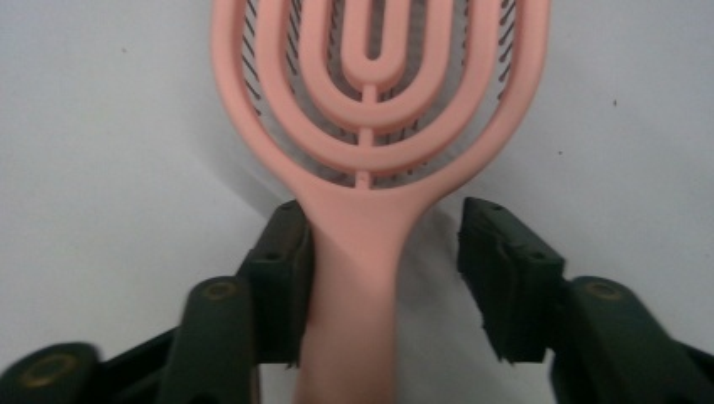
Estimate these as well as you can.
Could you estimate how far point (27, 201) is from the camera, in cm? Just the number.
11.0
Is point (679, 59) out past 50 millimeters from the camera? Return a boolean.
true
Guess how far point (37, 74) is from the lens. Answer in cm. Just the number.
11.3
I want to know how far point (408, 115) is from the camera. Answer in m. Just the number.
0.077
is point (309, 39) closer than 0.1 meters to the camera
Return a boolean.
true
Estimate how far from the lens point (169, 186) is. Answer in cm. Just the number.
11.2
